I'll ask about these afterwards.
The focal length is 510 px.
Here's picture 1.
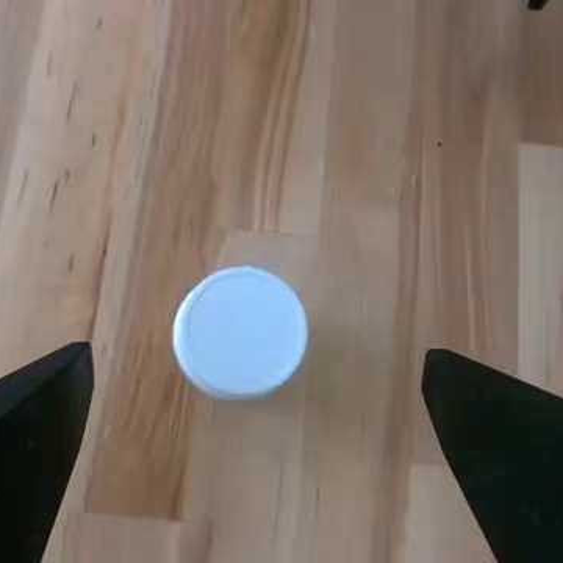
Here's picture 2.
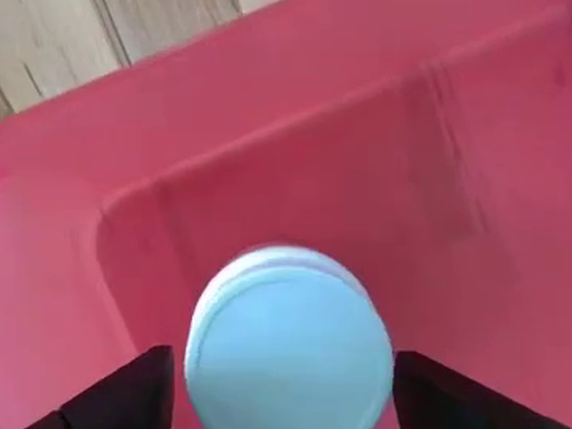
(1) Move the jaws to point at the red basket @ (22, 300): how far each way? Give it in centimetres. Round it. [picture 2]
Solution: Left by 6 cm / up by 1 cm.
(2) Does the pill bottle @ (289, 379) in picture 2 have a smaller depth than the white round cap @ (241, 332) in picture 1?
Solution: Yes.
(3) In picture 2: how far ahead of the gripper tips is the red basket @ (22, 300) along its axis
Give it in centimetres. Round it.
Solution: 2 cm.
